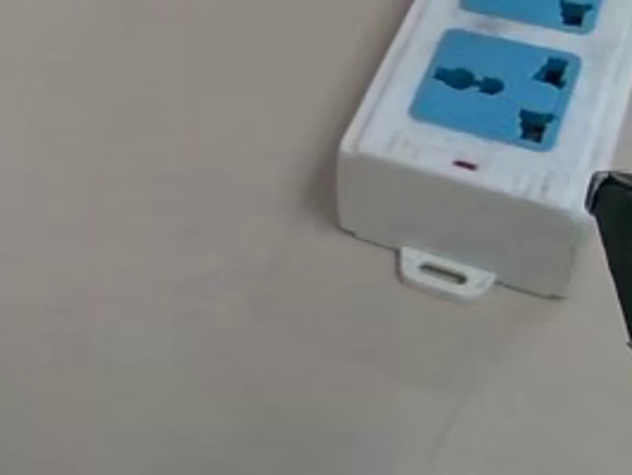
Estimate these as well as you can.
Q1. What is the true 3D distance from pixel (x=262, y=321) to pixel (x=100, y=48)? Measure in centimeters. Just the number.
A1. 11.0

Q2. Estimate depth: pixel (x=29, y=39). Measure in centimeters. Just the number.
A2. 28.5

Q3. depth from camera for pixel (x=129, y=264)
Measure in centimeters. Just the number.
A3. 23.3

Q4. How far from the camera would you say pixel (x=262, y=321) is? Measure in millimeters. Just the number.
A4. 224

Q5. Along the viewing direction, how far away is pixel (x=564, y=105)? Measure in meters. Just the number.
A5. 0.215

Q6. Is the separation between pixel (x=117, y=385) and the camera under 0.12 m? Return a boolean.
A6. false

